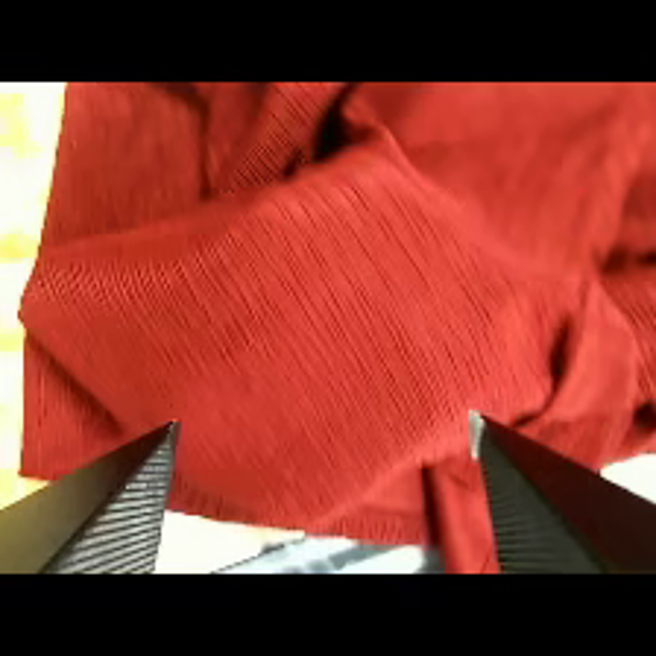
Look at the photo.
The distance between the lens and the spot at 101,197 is 9 inches.
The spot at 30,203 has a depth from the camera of 9 inches.
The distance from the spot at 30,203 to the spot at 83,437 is 3 inches.
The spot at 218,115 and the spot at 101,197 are 2 inches apart.
